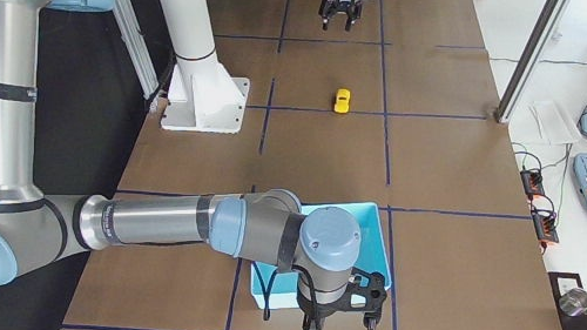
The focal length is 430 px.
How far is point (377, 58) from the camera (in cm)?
164.7
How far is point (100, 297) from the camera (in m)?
1.082
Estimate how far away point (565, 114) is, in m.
1.587
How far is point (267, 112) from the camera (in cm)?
147.0
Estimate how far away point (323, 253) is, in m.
0.516
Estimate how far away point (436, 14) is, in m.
1.814
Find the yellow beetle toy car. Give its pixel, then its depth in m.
(343, 95), 1.464 m
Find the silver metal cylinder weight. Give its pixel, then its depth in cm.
(574, 302), 108.6 cm
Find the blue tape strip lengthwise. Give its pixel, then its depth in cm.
(383, 41), 170.8 cm
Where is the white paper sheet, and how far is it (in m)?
(554, 127), 1.563 m
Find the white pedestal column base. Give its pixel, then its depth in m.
(202, 93), 1.371 m
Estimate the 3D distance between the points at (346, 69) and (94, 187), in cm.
95.8
